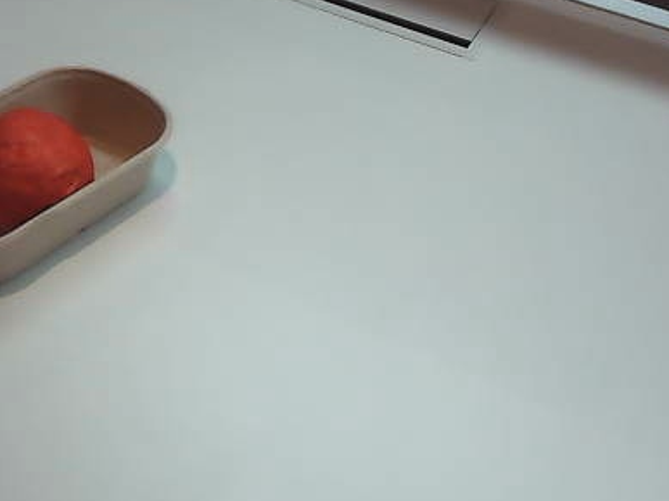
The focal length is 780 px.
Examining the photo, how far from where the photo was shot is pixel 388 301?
0.494 metres

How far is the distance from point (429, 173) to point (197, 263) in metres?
0.193

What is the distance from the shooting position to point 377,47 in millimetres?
705

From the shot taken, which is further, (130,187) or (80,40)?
(80,40)

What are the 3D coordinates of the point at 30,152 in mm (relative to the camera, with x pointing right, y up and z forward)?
(-175, 56, 447)

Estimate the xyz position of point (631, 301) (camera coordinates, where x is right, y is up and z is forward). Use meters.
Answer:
(0.191, -0.033, 0.521)

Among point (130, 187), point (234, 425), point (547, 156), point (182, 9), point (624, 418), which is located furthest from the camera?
point (182, 9)

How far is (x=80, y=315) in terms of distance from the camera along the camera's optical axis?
45.6cm

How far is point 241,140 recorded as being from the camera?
1.940 feet

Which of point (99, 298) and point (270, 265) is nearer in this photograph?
point (99, 298)

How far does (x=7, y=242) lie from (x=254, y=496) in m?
0.194

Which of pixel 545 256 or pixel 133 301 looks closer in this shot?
pixel 133 301

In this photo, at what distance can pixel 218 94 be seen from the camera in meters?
0.629

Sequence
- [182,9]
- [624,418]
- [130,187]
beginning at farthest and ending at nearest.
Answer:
[182,9] > [130,187] > [624,418]

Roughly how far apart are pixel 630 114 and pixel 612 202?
0.394ft

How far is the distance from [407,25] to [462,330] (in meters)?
0.359

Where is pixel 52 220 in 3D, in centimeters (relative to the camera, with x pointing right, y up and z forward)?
(-16.4, 1.8, 45.0)

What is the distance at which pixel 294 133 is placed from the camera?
60.4 cm

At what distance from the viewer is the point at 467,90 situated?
26.54 inches

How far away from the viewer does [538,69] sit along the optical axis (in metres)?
0.709

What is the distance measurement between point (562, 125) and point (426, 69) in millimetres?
123

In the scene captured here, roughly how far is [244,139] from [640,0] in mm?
429

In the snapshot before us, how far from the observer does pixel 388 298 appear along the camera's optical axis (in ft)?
1.627
